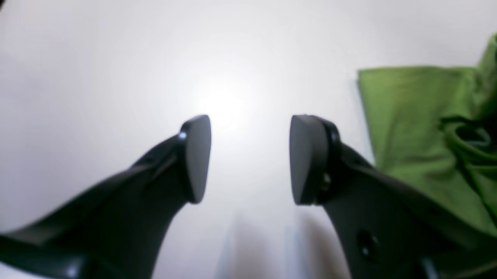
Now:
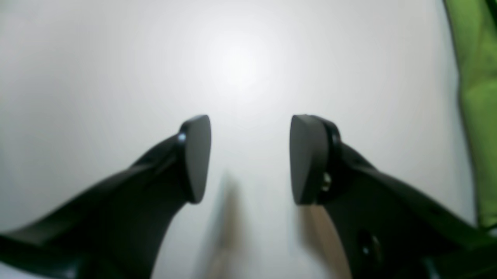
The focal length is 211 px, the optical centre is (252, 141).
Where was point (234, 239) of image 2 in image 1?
out of view
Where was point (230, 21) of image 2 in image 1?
[189, 113]
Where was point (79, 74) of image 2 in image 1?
[52, 157]
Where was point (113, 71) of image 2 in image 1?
[85, 155]
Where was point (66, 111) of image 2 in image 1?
[36, 193]
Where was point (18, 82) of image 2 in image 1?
out of view
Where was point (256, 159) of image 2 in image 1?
[208, 235]
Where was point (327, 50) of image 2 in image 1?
[267, 137]
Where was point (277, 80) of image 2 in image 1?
[227, 163]
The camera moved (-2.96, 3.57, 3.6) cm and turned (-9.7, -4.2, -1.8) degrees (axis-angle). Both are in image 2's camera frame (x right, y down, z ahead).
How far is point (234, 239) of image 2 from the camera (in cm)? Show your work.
Match in image 1: out of view, so can't triangulate
Estimated depth ≈ 15.3 cm
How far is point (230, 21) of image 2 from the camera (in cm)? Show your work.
Match in image 1: (189, 113)
Lens distortion: small
With the camera's turn undone = (189, 113) rotated by (9.7, 4.2, 1.8) degrees = (205, 75)
Disparity in y = 75 - 21 = 54 px
Pixels from centre = 75 - 141 = -66 px
Depth = (focal length * move down - pixels from centre * move ahead) / disparity = (211 * 3.57 - (-66) * 3.6) / 54 = (753.27 - (-237.6)) / 54 = 990.87 / 54 = 18.3 cm
